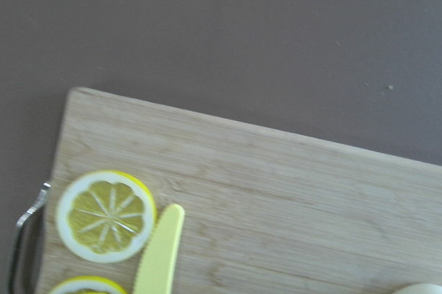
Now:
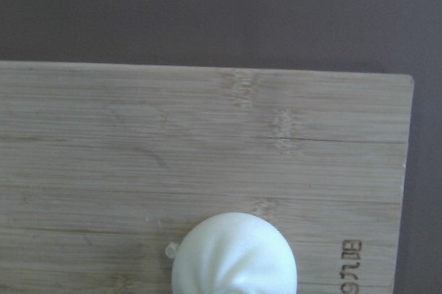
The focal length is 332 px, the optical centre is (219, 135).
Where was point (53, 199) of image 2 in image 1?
[287, 248]
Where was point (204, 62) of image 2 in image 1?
[423, 155]
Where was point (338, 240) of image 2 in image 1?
out of view
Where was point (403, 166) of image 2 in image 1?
out of view
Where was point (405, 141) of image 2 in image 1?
out of view
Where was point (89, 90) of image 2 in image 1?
[343, 168]
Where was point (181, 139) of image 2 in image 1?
[405, 221]
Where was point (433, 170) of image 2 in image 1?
out of view
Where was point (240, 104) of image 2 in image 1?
out of view
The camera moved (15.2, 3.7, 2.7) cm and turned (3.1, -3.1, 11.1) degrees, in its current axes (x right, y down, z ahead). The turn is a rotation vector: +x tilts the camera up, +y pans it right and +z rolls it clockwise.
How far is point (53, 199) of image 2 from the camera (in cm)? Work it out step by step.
Match in image 1: (287, 248)
Lens distortion: small
Corrected for the turn = (287, 248) rotated by (-3.1, 3.1, -11.1) degrees = (330, 253)
Disparity in x = 330 - 53 = 277 px
Pixels from centre = 330 - 219 = 111 px
Depth = (focal length * move right - pixels from centre * move ahead) / disparity = (332 * 15.2 - 111 * 2.7) / 277 = (5046.4 - 299.7) / 277 = 4746.7 / 277 = 17.1 cm
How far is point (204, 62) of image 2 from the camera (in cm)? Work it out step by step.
Match in image 1: (423, 155)
Lens distortion: small
Corrected for the turn = (423, 155) rotated by (-3.1, 3.1, -11.1) degrees = (451, 131)
Disparity in x = 451 - 204 = 247 px
Pixels from centre = 451 - 219 = 232 px
Depth = (focal length * move right - pixels from centre * move ahead) / disparity = (332 * 15.2 - 232 * 2.7) / 247 = (5046.4 - 626.4) / 247 = 4420 / 247 = 17.9 cm
